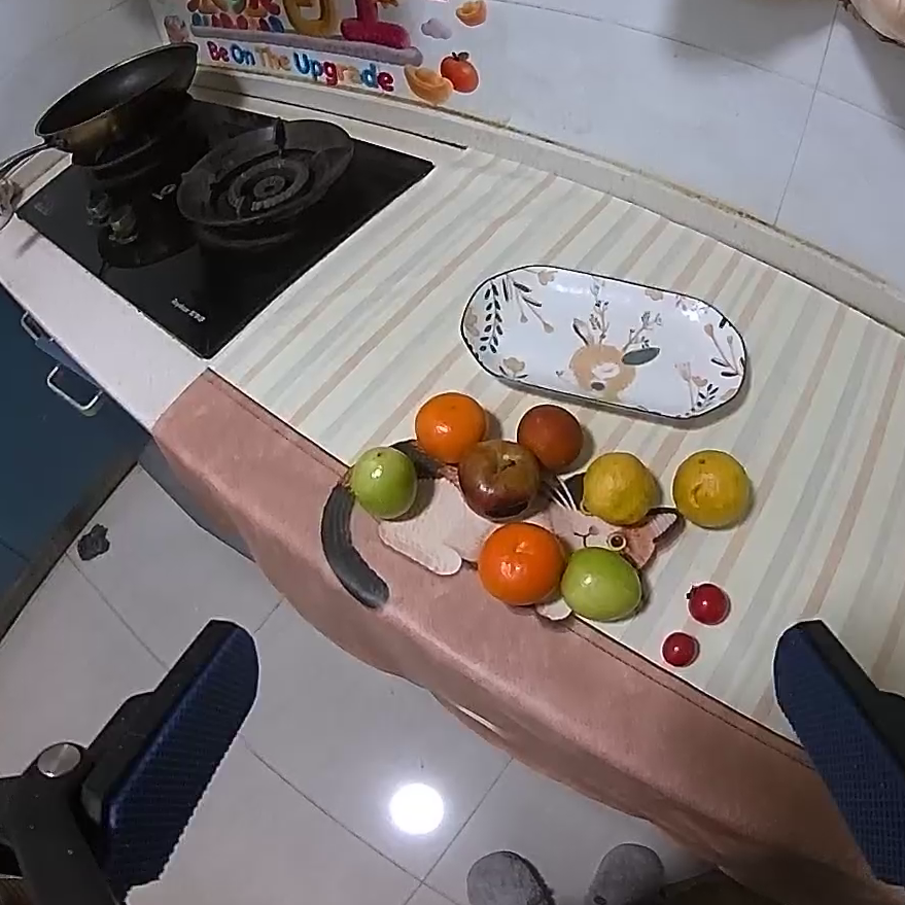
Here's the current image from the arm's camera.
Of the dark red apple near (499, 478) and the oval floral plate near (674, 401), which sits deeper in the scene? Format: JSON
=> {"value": "oval floral plate"}
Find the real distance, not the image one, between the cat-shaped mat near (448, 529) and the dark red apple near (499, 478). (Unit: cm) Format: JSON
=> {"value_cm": 7.3}
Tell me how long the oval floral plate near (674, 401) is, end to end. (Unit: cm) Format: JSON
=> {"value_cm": 28.5}
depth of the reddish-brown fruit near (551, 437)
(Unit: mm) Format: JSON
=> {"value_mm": 517}
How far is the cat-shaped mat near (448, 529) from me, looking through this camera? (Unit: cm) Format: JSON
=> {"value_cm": 52.4}
